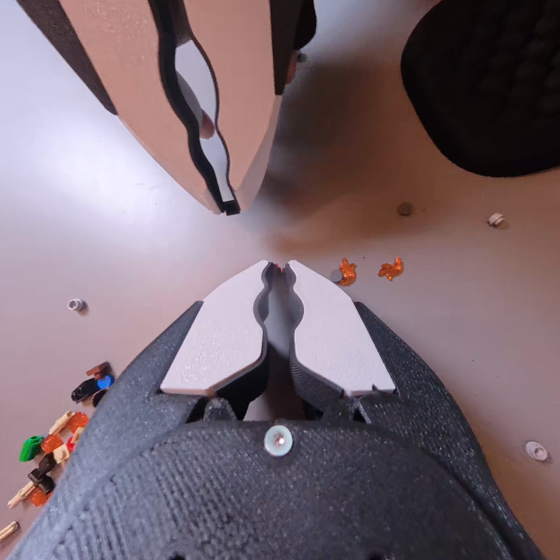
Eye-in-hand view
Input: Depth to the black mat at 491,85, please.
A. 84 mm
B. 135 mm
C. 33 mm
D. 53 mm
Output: B.
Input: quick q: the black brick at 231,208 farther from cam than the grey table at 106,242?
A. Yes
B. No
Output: B.
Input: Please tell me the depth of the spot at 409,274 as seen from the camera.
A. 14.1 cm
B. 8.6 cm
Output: A.
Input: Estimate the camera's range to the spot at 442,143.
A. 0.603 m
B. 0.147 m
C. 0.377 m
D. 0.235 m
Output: B.
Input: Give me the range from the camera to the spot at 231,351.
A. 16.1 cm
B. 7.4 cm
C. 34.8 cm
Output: B.
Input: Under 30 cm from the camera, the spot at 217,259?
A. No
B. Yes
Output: B.
